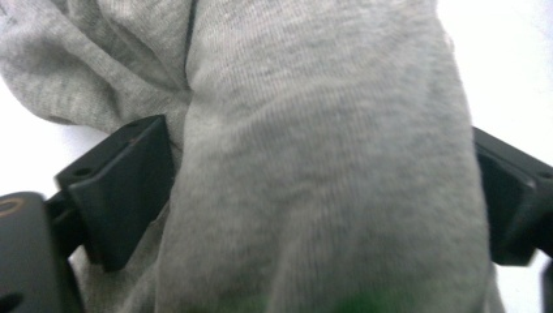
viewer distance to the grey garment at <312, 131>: 5 centimeters.
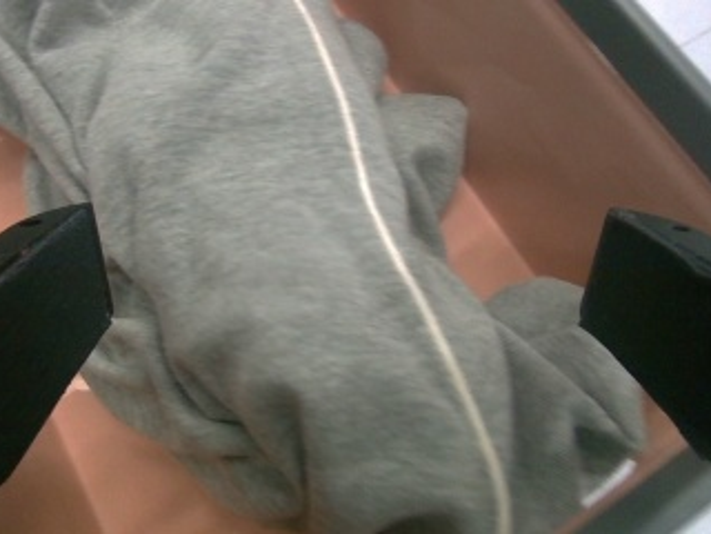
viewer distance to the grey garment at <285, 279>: 10 centimeters.
